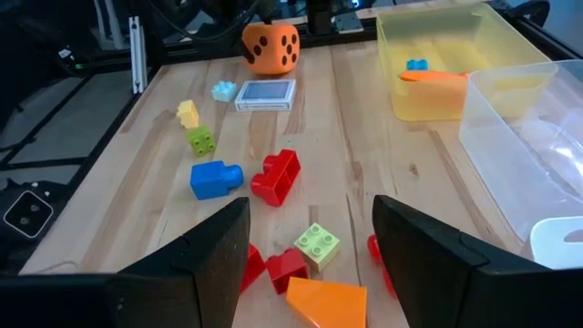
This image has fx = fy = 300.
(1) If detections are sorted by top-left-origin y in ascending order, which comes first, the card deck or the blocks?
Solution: the card deck
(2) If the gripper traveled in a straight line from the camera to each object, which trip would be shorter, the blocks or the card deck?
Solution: the blocks
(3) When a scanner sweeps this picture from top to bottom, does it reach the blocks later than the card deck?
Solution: yes
